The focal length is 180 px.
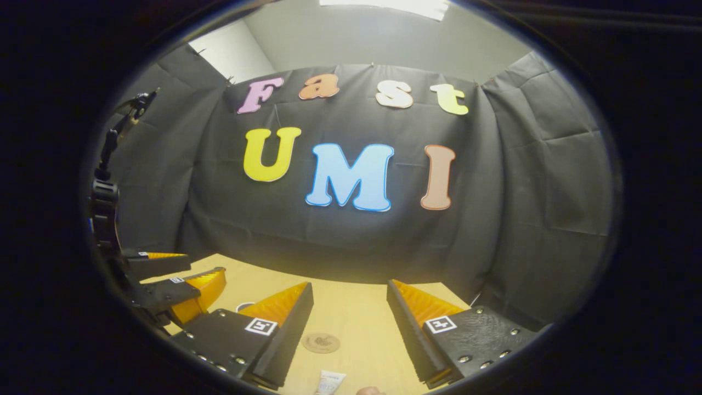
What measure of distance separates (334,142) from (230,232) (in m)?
0.648

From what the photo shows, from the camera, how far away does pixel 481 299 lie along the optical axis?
550mm

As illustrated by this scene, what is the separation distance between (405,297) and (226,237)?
2.683 ft

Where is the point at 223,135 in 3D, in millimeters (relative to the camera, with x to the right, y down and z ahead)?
(-647, -381, 649)

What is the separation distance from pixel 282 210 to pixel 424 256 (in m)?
0.629

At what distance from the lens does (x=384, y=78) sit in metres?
0.714

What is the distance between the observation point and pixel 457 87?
689mm

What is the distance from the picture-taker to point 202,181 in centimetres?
62.9

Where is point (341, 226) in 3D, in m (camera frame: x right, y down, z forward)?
(-0.040, 0.105, 0.671)

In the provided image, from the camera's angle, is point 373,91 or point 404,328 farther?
point 373,91

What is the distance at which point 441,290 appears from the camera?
0.572m

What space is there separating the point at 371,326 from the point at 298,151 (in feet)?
2.505

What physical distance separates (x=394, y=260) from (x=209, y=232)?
33.79 inches

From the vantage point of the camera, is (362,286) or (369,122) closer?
(362,286)

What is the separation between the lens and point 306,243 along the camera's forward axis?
2.208 ft

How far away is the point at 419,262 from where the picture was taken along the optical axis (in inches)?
25.73

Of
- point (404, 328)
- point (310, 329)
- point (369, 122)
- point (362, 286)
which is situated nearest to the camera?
point (404, 328)

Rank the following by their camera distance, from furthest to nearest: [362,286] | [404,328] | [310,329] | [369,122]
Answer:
[369,122] > [362,286] > [310,329] > [404,328]

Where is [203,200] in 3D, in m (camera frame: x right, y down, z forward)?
(-0.719, -0.010, 0.629)

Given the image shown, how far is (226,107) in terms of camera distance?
25.58 inches

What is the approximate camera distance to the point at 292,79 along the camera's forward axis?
724 mm

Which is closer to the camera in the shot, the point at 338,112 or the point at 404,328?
the point at 404,328

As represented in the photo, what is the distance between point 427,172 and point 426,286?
543mm
